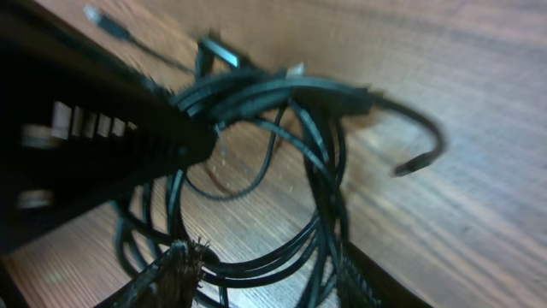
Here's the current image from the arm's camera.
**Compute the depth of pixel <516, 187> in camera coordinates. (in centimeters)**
16.5

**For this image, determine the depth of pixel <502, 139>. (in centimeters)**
16.9

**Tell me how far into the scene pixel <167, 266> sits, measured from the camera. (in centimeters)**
7.1

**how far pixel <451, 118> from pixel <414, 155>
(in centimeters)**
3.3

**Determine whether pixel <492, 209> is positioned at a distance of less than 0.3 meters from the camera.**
yes

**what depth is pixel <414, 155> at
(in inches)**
7.4

